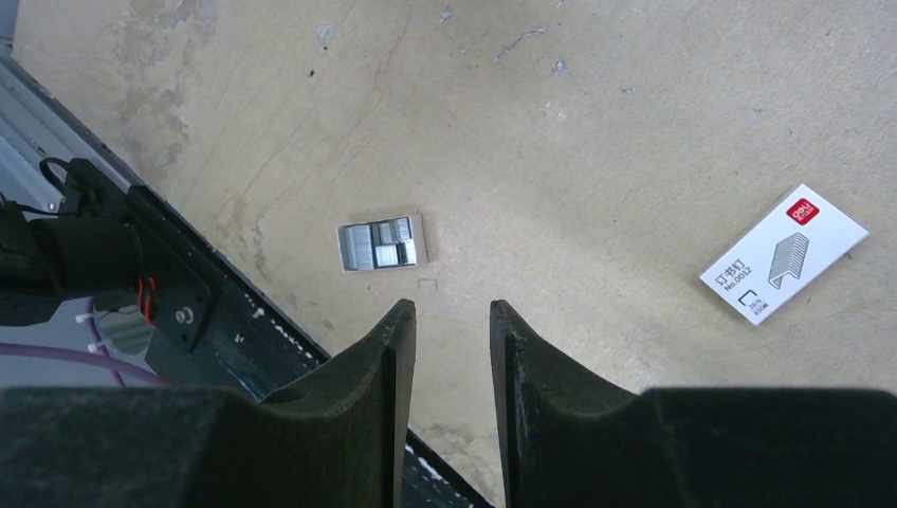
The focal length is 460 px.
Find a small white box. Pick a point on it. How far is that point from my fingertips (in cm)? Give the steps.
Where the fingertips would meet: pixel (452, 308), depth ≈ 15.0 cm
Small white box: pixel (805, 235), depth ≈ 18.3 cm
Ahead = object depth − fingertip depth = 18.3 − 15.0 = 3.3 cm
Right of the fingertips ≈ 14.2 cm
Down from the fingertips ≈ -2.6 cm
Straight-line distance = √(ahead² + right² + down²) = √(3.3² + 14.2² + (-2.6)²) = 14.8 cm
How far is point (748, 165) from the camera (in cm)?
20.1
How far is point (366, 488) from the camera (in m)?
0.070
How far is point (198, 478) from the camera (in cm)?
3.1
